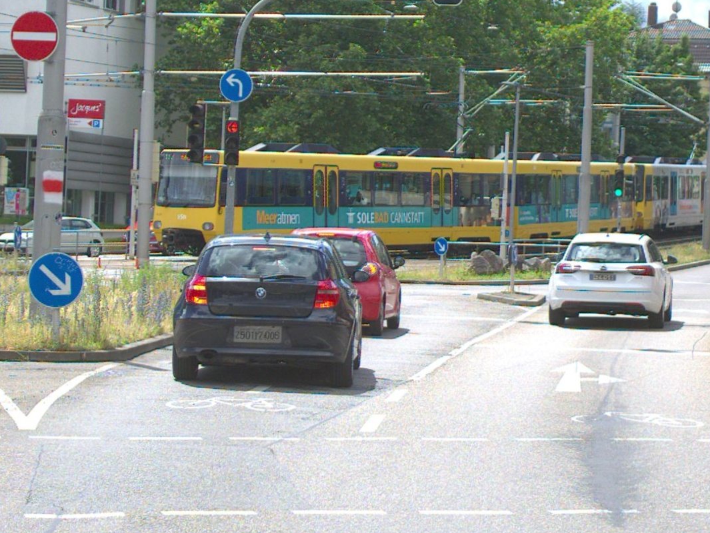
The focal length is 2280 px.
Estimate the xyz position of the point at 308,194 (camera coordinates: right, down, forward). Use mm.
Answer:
(-1490, -2305, 73368)

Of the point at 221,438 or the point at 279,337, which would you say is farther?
the point at 279,337

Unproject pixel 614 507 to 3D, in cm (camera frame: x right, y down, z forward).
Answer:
(146, 135, 1288)

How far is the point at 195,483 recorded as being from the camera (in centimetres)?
1334

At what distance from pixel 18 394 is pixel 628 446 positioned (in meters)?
5.76

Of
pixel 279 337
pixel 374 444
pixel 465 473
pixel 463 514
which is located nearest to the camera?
pixel 463 514

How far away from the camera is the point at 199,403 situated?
19005mm

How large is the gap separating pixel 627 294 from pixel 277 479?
72.2 feet

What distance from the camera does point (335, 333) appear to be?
2095 cm

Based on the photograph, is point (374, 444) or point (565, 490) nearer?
point (565, 490)

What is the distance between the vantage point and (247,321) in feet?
68.4

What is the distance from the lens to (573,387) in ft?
72.7

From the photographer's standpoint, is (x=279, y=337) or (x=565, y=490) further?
(x=279, y=337)

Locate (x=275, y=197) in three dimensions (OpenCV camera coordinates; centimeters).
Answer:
(-247, -213, 7087)

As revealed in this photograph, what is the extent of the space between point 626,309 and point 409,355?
33.1 ft

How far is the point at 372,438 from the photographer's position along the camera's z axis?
1653 cm

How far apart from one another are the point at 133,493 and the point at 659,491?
3114 mm

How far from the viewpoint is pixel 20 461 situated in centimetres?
1428

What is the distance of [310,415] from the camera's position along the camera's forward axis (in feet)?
59.6

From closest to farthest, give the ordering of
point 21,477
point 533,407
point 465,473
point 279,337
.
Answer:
point 21,477 → point 465,473 → point 533,407 → point 279,337

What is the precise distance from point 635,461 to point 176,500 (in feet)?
12.5

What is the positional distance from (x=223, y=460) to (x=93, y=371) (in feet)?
24.6

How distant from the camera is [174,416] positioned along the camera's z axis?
58.6 feet
